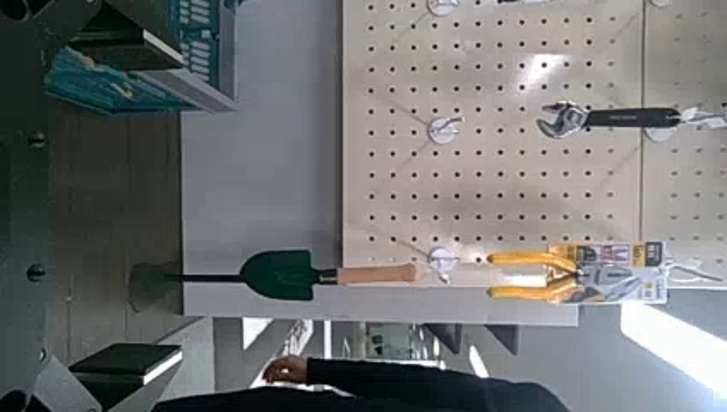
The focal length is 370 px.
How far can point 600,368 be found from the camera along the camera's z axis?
2.573 meters

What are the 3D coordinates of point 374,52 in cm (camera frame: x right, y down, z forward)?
(1.3, -21.5, 50.9)

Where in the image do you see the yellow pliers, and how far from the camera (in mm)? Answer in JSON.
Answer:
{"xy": [535, 260], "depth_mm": 409}

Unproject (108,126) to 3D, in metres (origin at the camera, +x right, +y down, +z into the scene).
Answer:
(-0.299, -0.096, 0.429)

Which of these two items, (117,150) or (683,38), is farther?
(683,38)

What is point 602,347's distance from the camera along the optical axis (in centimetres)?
257.4

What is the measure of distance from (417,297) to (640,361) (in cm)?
287.1

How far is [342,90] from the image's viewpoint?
21.39 inches

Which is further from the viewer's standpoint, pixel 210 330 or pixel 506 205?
pixel 210 330

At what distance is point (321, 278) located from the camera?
0.418m

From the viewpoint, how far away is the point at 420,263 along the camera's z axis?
0.510m

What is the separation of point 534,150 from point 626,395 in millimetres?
2950

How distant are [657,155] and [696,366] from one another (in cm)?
273.1

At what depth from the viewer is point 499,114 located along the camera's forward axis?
19.57 inches

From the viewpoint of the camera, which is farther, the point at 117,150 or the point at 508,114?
the point at 508,114

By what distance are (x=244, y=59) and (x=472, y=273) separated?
18.02 inches

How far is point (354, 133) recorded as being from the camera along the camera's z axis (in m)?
0.512

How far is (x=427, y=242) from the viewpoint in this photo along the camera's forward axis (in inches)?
19.94
